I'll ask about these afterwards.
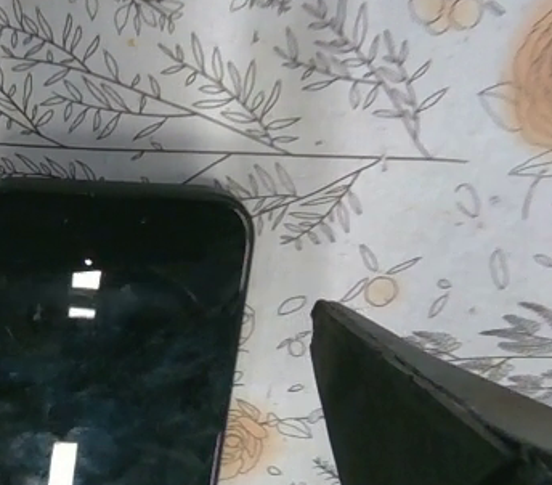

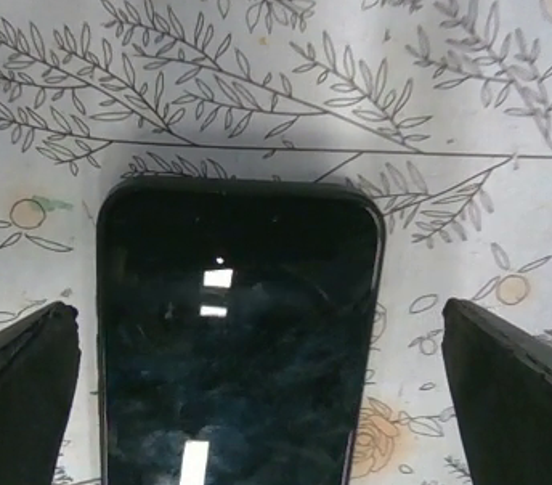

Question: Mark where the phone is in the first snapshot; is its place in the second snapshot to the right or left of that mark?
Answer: right

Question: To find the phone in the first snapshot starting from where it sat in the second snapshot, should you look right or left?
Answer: left

